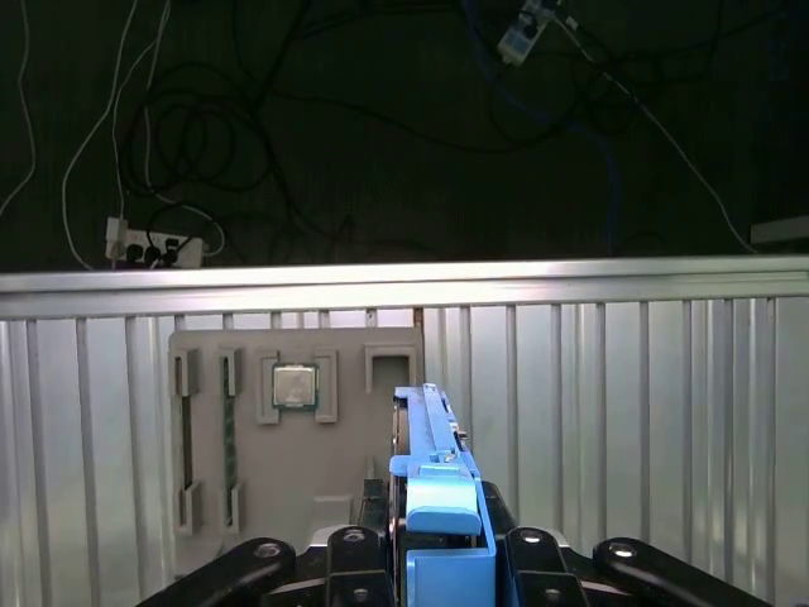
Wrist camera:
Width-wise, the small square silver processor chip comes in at 34mm.
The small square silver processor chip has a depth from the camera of 401mm.
